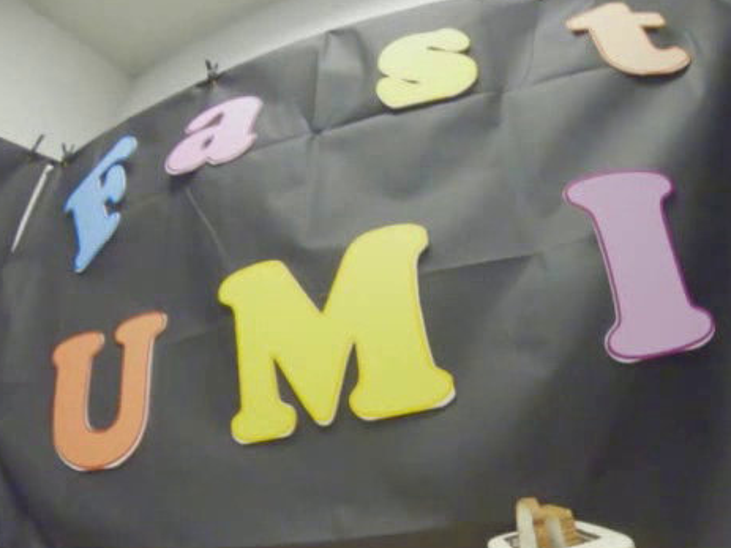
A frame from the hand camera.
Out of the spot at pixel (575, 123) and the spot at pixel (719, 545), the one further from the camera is the spot at pixel (575, 123).
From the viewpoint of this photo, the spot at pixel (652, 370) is 23.4 in away.
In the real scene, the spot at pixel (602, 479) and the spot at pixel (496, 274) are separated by 14.0 in, point to point.
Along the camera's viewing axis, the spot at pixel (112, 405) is 35.3 in out.
